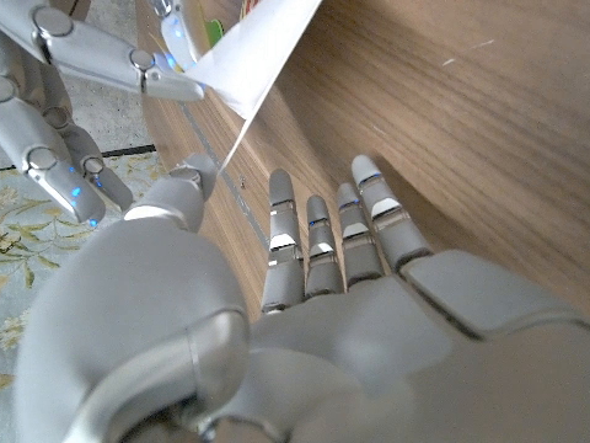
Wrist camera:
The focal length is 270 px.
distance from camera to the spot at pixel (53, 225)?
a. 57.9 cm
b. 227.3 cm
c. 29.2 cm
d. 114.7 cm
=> a
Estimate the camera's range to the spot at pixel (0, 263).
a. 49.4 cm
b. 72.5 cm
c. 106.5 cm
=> a
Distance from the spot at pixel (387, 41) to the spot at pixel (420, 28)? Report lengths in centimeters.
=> 2.1 cm
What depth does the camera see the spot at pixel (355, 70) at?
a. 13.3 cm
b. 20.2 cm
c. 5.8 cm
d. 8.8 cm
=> b
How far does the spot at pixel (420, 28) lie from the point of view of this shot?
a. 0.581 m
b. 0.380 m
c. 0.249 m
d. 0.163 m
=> d
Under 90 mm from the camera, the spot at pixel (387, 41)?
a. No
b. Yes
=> a
